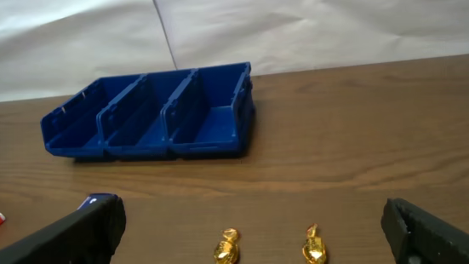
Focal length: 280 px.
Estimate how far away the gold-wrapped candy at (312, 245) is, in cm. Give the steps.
Actual size ~ 1.9 cm
Endpoints: (302, 249), (322, 242)
Size in the image = sqrt((322 - 302)**2 + (249 - 242)**2) = 21 px
Depth = focal length * actual size / size in the image = 280 * 1.9 / 21 = 25.3 cm
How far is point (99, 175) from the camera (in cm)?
40.2
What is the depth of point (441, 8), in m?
0.510
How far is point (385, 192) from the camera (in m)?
0.300
